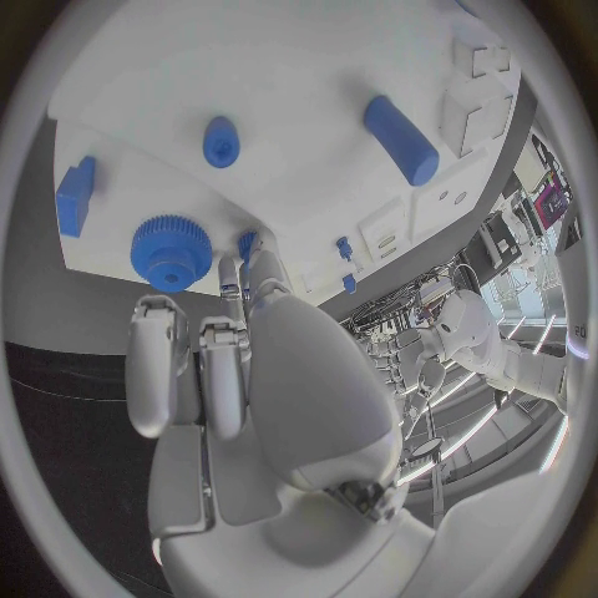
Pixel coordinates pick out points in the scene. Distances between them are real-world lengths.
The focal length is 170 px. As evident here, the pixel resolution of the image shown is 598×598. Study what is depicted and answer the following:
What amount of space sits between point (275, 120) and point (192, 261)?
90mm

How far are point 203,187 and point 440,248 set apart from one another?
0.50 metres

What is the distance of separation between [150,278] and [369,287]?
41.3 cm

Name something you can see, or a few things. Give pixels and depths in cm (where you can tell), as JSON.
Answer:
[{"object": "blue gear", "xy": [172, 253], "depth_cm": 9.2}, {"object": "round peg", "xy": [221, 141], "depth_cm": 4.4}, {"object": "cylinder", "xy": [403, 141], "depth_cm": 4.7}, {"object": "block", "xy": [75, 196]}]

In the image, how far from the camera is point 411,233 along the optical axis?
191 millimetres

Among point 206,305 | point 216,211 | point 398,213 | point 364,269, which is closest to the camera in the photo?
point 216,211

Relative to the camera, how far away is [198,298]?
179mm

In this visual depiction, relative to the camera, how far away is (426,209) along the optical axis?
6.06 inches

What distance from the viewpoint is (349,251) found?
0.17 meters

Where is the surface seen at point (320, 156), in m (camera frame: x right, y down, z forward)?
(0.014, -0.060, 0.076)

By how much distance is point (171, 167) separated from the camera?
6.2 cm

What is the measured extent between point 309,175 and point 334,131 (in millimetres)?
26

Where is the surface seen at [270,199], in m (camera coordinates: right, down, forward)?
(-0.014, -0.048, 0.095)

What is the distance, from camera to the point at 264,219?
0.11m

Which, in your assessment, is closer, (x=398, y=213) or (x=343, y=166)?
(x=343, y=166)

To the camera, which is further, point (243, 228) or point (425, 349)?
point (425, 349)

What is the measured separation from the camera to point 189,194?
0.08 meters

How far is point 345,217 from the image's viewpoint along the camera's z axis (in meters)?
0.14
